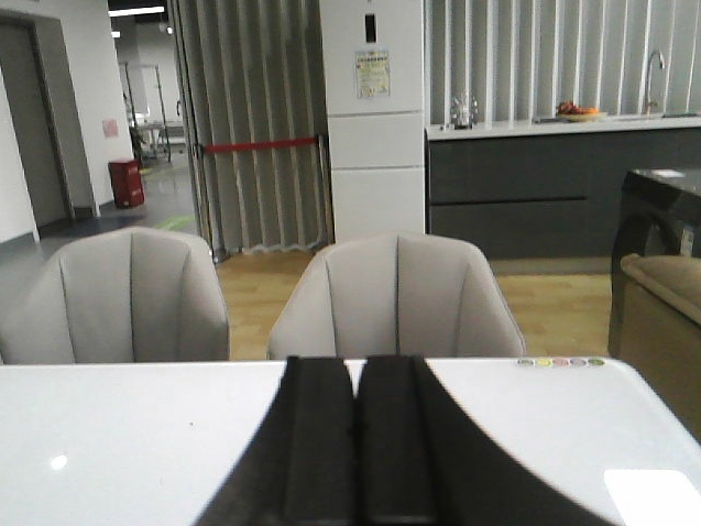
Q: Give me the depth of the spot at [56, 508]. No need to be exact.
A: 65 cm
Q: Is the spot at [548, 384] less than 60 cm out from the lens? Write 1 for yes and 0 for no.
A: 0
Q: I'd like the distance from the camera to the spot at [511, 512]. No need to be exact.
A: 7 cm
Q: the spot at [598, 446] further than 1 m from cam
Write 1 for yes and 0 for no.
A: 0
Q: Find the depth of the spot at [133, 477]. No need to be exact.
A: 70 cm
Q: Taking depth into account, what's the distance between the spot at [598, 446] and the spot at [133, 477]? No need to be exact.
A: 59 cm
